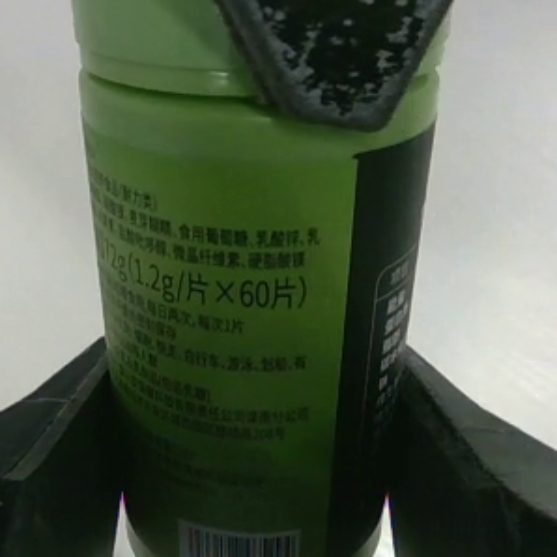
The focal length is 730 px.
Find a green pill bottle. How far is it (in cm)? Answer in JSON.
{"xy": [258, 230], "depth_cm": 8.5}
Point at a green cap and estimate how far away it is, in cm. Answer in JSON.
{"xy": [150, 25], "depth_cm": 7.8}
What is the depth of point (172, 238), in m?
0.088
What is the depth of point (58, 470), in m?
0.093
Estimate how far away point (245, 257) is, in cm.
8.7
